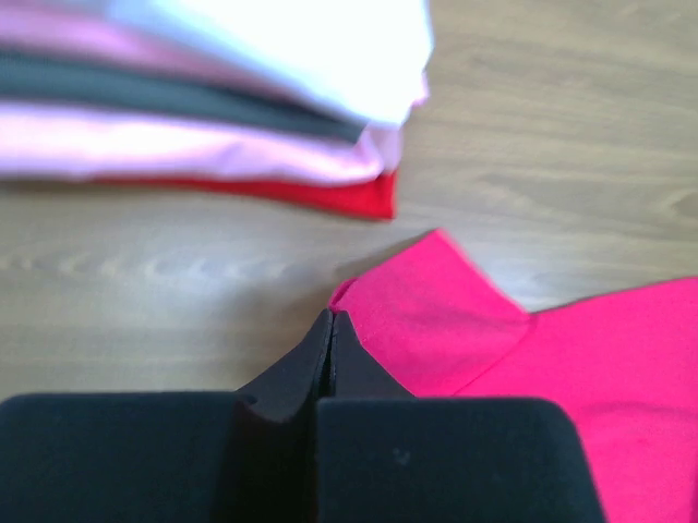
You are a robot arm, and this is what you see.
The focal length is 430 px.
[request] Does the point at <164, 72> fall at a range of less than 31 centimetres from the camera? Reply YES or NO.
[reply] YES
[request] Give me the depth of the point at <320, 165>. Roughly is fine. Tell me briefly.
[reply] It's roughly 24 centimetres from the lens.
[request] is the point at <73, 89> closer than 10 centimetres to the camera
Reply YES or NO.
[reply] NO
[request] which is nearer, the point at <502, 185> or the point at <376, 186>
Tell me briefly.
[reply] The point at <376, 186> is closest.
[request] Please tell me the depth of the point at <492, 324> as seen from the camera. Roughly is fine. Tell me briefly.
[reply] The point at <492, 324> sits about 31 centimetres away.
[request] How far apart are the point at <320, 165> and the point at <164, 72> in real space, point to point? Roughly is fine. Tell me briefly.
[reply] Looks like 9 centimetres.
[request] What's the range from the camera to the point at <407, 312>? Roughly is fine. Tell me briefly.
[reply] I'd say 30 centimetres.
